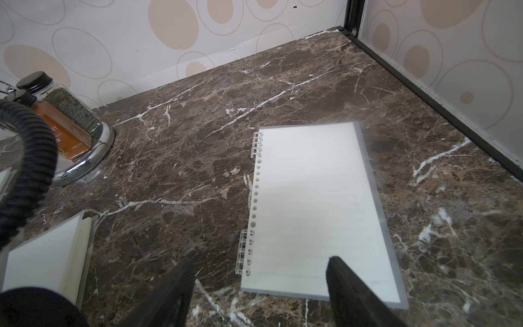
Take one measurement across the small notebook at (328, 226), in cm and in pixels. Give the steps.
Physical span ≈ 21.1 cm
Edges: (320, 299), (340, 123)
Apparent span = √((340 - 320)² + (299 - 123)²) = 177 px
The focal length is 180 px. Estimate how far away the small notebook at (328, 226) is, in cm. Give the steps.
Depth = focal length × physical span / apparent span = 180 × 21.1 / 177 = 21.5 cm
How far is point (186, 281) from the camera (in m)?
0.087
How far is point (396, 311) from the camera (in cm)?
16.1
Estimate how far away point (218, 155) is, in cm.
30.1
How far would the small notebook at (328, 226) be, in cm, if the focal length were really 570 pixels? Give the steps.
Depth = focal length × physical span / apparent span = 570 × 21.1 / 177 = 67.9 cm
